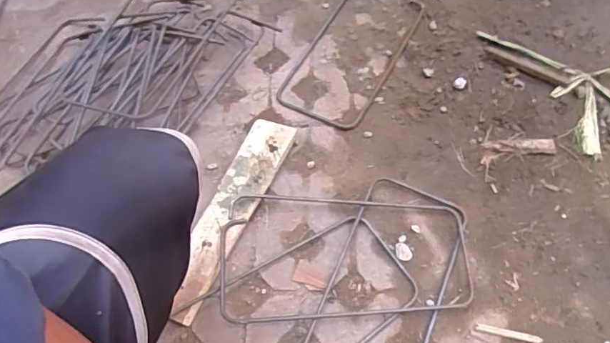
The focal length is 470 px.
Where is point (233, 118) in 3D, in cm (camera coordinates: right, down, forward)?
(-12.4, -9.3, 85.2)

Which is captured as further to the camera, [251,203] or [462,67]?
[462,67]

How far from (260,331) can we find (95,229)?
1.160ft

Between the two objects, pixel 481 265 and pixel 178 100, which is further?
pixel 178 100

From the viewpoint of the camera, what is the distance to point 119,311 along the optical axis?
387 millimetres

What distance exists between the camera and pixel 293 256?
2.305ft

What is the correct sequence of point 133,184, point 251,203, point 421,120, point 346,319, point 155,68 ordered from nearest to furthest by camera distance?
point 133,184
point 346,319
point 251,203
point 421,120
point 155,68

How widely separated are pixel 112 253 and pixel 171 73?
0.59m

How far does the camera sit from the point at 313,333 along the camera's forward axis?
0.64 metres

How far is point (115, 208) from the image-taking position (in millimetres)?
370

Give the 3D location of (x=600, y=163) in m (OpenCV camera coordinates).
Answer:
(0.482, -0.013, 0.735)

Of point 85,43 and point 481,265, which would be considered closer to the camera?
point 481,265

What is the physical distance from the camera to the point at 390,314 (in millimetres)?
642

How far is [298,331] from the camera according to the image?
64.8cm

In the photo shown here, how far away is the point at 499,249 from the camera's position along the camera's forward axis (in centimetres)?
68.3

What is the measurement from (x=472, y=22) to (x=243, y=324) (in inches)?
27.68

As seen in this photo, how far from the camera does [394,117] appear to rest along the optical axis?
32.48 inches

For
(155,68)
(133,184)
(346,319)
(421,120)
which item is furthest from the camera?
(155,68)

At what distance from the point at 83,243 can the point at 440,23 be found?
0.79 meters

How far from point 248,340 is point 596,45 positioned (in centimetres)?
81.0

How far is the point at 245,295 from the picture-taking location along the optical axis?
688mm

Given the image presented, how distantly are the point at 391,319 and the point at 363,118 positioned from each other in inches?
13.86

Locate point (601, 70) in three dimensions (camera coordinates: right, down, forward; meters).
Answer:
(0.540, -0.184, 0.825)
